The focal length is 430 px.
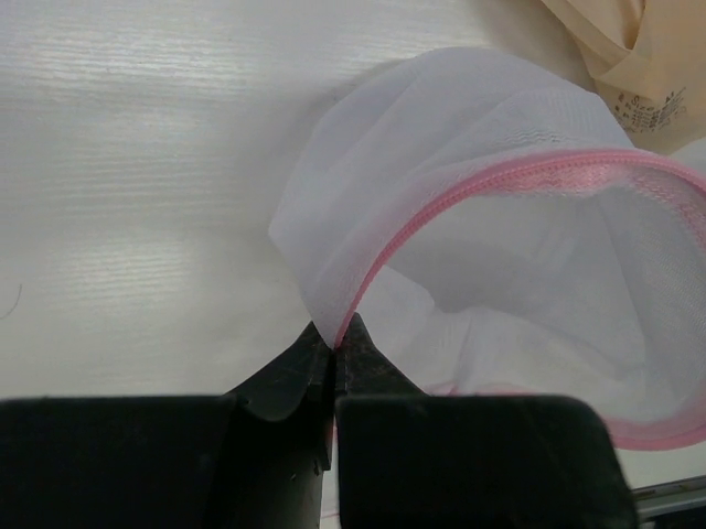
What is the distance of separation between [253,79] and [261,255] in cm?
8.3

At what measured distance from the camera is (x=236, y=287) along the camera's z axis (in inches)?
8.88

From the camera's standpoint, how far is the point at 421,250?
242 millimetres

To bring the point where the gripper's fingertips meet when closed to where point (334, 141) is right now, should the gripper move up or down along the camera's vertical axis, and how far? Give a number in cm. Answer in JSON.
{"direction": "up", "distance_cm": 7.8}

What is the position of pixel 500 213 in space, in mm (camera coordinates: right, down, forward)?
(81, -32, 243)

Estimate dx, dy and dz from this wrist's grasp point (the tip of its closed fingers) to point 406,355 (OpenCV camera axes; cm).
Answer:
(3.5, 3.3, 10.2)

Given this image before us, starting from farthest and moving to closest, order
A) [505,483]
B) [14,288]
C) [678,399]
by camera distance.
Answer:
1. [14,288]
2. [678,399]
3. [505,483]

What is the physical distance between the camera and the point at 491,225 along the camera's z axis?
245 millimetres

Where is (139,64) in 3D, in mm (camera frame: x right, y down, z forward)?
(-92, -88, 182)

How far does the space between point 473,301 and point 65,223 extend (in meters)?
0.216

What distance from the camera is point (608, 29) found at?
18.2cm

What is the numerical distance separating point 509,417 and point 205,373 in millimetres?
231

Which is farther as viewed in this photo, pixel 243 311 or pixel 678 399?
pixel 243 311

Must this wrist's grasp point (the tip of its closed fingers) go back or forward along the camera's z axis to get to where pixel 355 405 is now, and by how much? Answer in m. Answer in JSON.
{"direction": "back", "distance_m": 0.115}

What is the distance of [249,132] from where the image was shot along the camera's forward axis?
20.1 centimetres

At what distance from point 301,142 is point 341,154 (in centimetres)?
2.1

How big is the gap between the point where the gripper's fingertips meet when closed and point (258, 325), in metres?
0.100

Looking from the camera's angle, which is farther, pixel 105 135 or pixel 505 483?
pixel 105 135

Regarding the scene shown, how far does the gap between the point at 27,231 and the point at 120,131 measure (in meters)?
0.064

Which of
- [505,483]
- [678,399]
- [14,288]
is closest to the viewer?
[505,483]

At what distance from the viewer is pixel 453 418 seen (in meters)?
0.032

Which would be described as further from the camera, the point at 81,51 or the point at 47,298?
the point at 47,298

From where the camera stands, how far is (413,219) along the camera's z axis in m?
0.109

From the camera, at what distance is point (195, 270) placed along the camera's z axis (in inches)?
8.57

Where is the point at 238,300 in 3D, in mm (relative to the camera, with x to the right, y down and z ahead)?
(-62, 16, 228)

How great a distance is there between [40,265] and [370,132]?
0.167 metres

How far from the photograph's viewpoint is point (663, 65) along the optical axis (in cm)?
18.6
